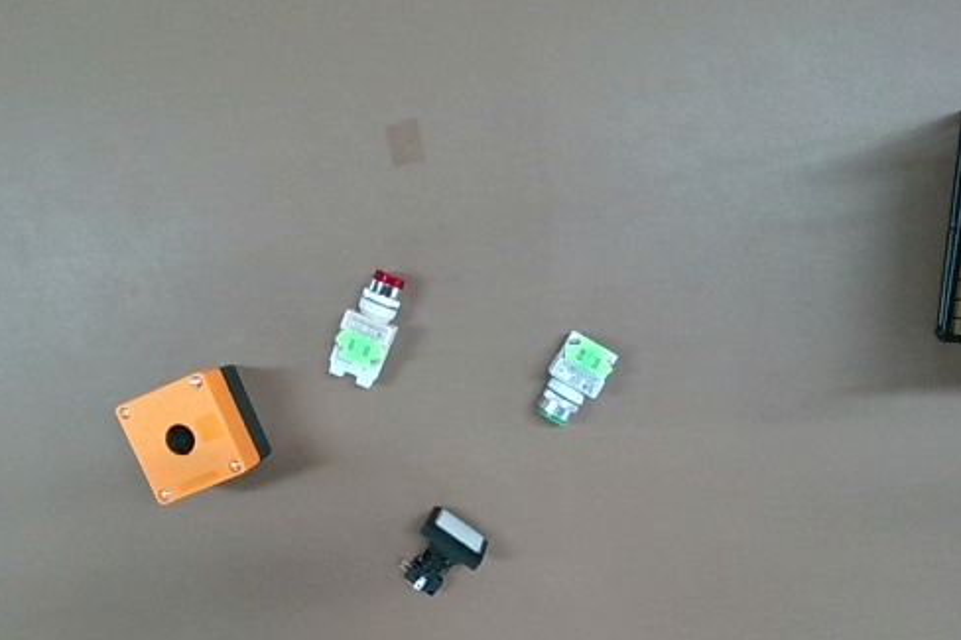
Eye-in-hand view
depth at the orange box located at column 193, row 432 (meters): 0.53
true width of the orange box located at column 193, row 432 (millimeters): 87
